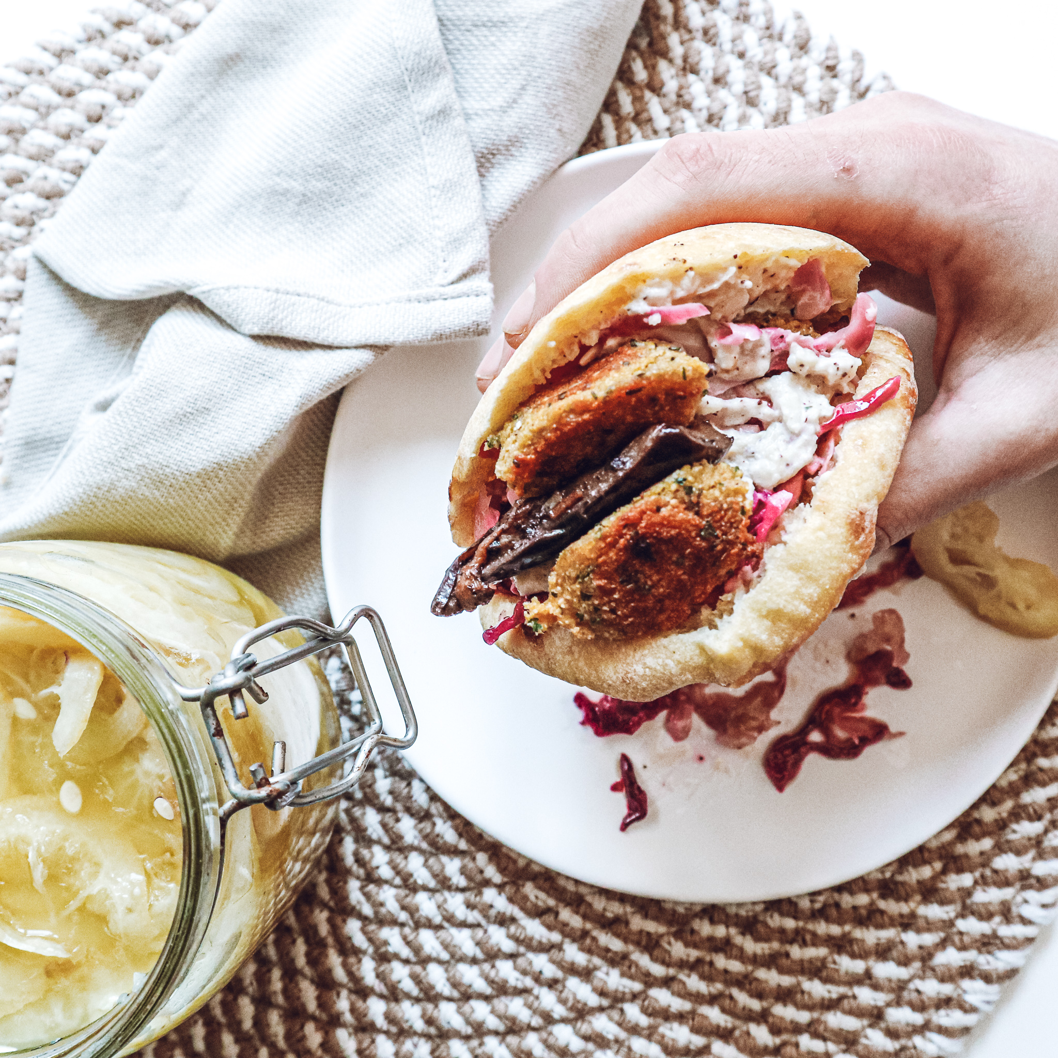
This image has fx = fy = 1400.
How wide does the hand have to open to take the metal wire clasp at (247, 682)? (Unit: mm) ~43 millimeters.
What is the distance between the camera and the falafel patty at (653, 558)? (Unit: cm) ~31.9 centimeters.
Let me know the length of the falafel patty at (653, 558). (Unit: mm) ~59 millimeters.
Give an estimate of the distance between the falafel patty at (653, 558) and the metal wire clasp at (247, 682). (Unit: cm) ~9.6 centimeters.
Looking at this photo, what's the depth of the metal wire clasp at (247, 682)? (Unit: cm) ~31.7 centimeters.
